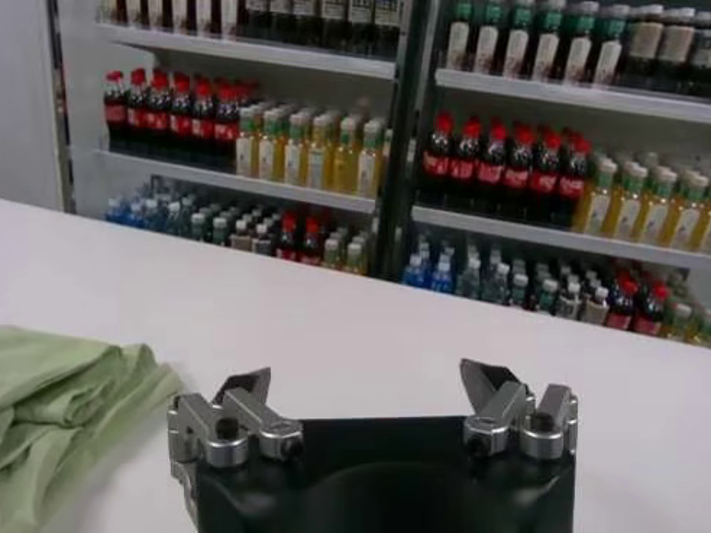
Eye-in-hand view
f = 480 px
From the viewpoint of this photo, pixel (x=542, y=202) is 1296 millimeters away.
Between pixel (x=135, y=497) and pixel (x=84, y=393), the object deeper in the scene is pixel (x=84, y=393).
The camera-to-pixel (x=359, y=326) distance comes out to 537 millimeters.
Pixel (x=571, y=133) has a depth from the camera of 1370 millimeters.
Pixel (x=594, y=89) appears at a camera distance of 1183 millimeters.
